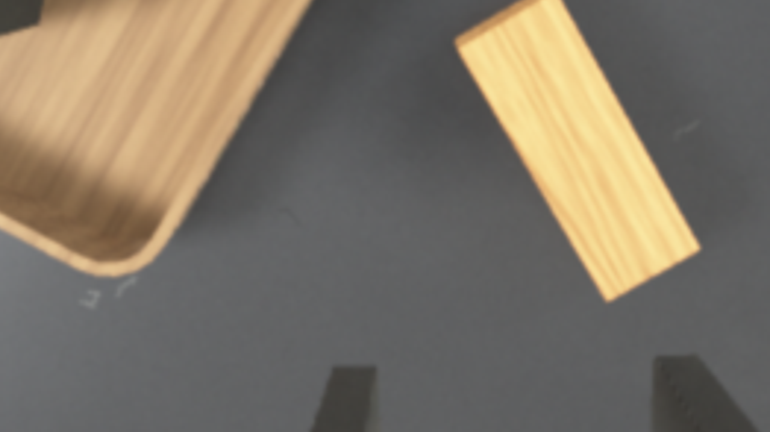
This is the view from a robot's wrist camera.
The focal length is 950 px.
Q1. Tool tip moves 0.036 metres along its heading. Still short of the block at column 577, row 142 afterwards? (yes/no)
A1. Yes.

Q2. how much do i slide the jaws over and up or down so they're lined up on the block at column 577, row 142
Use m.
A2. Right by 0.019 metres / up by 0.022 metres.

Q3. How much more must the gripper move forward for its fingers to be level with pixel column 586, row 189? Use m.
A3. Roughly 0.072 metres.

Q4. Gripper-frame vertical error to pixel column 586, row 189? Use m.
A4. Up by 0.011 metres.

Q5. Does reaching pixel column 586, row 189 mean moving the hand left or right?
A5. Right.

